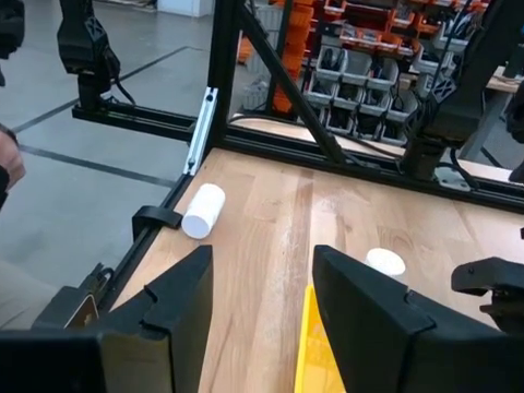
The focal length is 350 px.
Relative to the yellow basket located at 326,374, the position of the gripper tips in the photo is higher.
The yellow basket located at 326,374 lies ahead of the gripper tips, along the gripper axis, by 13.7 centimetres.
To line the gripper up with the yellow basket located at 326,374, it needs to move 7.6 centimetres right.
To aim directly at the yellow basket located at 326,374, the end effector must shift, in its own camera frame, down.
